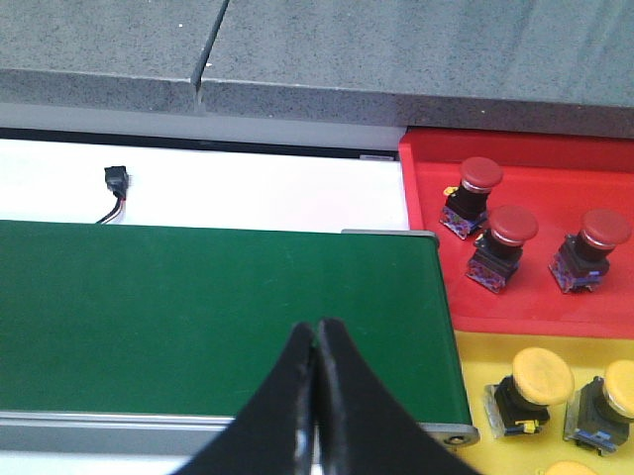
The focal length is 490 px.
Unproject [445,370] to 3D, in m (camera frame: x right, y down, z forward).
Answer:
(0.085, 0.094, 0.318)

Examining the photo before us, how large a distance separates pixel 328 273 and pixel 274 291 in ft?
0.139

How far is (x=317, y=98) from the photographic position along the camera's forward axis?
0.492 m

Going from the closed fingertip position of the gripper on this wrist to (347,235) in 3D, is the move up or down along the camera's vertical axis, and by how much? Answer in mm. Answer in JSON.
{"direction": "up", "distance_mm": 25}

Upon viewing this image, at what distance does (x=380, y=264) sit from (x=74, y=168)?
358mm

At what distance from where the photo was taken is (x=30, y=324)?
0.327 m

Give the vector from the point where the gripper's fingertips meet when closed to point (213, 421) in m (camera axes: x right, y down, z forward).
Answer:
(-0.063, 0.084, 0.175)

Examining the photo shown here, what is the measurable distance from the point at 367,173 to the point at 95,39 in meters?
0.325

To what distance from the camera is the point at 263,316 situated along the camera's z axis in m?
0.338

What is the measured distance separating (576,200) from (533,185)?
0.044m

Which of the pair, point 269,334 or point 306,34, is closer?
point 269,334

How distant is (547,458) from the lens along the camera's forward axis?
34.4 centimetres

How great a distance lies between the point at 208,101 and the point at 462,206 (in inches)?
10.76

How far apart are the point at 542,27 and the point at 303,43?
29.1 centimetres

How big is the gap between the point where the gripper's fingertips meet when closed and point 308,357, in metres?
0.025

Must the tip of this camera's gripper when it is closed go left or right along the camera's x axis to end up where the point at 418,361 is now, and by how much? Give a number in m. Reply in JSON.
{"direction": "right", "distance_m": 0.066}

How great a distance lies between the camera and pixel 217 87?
488 millimetres

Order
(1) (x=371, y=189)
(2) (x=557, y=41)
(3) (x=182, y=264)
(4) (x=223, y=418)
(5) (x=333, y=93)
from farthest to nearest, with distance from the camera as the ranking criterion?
1. (2) (x=557, y=41)
2. (1) (x=371, y=189)
3. (5) (x=333, y=93)
4. (3) (x=182, y=264)
5. (4) (x=223, y=418)

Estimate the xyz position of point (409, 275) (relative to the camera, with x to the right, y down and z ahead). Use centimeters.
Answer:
(7.2, 3.7, 36.7)

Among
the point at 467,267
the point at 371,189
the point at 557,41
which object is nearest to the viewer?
the point at 467,267

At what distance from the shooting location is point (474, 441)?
0.298 m

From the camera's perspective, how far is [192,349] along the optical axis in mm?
319

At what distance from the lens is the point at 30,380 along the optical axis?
0.302 metres

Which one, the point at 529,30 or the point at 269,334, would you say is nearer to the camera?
the point at 269,334

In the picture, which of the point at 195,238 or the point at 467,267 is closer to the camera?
the point at 195,238

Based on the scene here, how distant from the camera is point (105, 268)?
0.358 metres

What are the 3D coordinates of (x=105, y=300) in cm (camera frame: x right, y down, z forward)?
(-14.5, 5.2, 34.1)
